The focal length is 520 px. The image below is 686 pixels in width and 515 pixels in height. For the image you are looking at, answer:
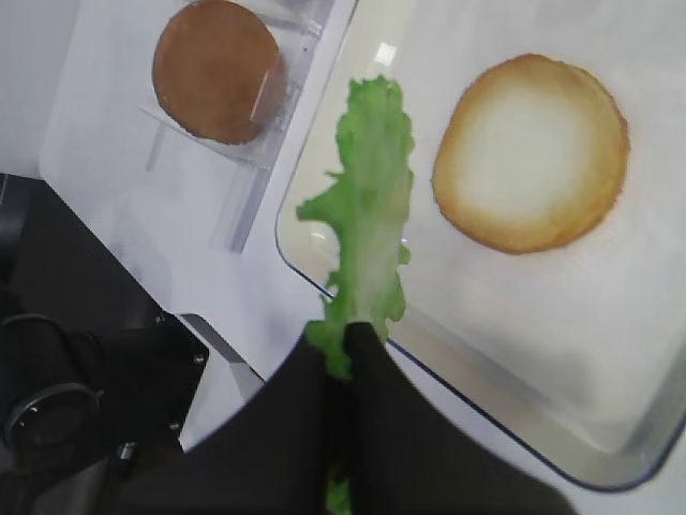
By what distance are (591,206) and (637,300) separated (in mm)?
46

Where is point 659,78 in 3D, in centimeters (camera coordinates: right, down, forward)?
(14.0, -7.3, 23.6)

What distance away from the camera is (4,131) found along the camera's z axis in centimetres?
67.3

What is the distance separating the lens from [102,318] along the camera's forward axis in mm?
563

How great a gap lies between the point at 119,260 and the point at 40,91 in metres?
0.295

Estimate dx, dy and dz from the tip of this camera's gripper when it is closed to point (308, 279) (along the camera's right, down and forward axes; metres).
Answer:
(-0.024, -0.001, 0.212)

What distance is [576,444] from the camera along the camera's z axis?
0.788ft

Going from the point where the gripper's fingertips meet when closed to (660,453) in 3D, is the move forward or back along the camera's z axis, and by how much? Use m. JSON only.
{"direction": "forward", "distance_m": 0.083}

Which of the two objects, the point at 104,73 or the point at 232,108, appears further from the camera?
the point at 104,73

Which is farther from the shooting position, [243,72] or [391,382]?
[243,72]

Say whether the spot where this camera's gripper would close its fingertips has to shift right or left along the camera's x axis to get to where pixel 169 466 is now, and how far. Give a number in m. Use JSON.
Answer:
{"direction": "left", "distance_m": 0.020}

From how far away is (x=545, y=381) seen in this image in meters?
0.257

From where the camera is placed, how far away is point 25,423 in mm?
345

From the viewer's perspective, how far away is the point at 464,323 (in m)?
0.287

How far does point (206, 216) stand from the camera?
1.494 ft

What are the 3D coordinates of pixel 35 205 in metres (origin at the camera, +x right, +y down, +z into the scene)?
(-0.416, -0.048, 0.708)

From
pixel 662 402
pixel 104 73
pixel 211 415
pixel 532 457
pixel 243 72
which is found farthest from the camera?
pixel 104 73

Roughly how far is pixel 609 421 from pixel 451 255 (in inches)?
4.32

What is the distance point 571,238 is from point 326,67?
0.217 meters

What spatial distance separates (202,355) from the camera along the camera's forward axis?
1.531 feet

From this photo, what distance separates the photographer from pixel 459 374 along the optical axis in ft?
0.891

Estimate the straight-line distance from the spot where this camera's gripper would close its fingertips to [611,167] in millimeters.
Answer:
169

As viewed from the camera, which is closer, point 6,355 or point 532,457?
point 532,457

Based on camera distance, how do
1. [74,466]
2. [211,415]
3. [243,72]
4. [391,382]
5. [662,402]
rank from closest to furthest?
1. [391,382]
2. [662,402]
3. [243,72]
4. [74,466]
5. [211,415]

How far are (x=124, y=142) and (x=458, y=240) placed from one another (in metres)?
0.414

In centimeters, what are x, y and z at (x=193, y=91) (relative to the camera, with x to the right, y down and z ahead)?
(-10.3, -10.0, 35.3)

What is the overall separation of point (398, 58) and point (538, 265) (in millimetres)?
157
